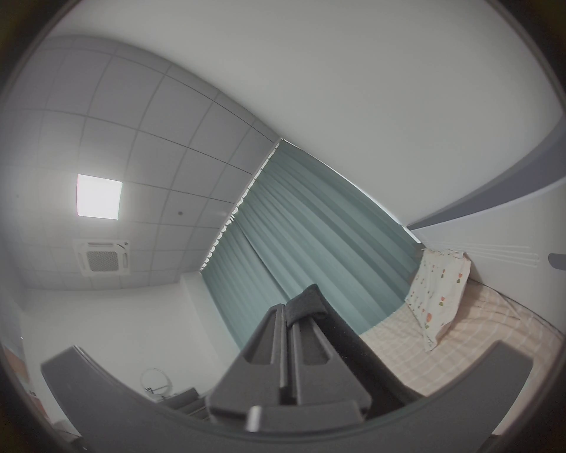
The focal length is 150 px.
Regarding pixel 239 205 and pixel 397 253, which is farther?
pixel 239 205

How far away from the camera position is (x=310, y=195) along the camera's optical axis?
1892 mm

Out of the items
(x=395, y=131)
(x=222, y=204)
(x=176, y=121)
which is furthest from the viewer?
(x=222, y=204)

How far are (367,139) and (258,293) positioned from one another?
2337 millimetres

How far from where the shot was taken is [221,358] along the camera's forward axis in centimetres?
209.2

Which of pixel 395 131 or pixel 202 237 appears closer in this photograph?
pixel 395 131

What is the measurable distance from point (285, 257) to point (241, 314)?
142.5 centimetres

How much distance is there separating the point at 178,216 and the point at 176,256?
1.00 meters

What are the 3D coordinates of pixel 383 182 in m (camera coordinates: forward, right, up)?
(0.760, 0.577, 0.250)

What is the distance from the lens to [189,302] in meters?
2.69

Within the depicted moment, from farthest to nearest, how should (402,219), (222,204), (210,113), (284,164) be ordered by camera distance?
(222,204)
(284,164)
(210,113)
(402,219)

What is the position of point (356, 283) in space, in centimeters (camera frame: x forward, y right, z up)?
(150.1, 80.7, -61.2)

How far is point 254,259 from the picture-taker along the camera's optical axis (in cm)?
233.1

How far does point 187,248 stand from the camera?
2.61m

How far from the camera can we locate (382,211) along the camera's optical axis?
1.42m

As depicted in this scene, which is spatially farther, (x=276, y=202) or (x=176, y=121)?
(x=276, y=202)

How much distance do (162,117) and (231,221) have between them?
6.437ft

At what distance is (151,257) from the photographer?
2.17 metres

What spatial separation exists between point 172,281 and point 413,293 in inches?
162.82

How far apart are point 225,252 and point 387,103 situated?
295.2 centimetres

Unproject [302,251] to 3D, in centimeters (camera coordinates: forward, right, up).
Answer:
(190.1, 24.6, -31.0)

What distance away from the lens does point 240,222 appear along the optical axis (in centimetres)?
259.2

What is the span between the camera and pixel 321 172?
71.88 inches
